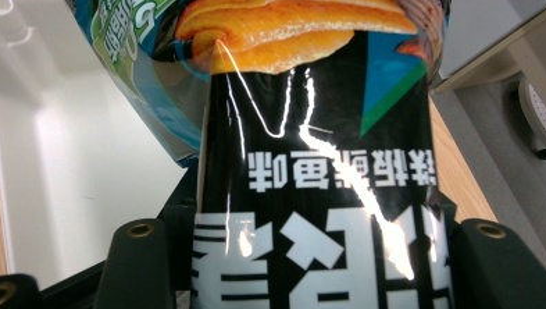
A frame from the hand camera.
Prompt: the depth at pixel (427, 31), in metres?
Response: 0.069

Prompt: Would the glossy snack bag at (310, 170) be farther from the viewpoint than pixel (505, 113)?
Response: no

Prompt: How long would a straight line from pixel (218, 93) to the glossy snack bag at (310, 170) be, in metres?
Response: 0.026

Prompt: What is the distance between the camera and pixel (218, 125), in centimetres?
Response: 6.5

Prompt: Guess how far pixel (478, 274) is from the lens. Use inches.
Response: 2.4

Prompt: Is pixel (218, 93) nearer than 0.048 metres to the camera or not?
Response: no

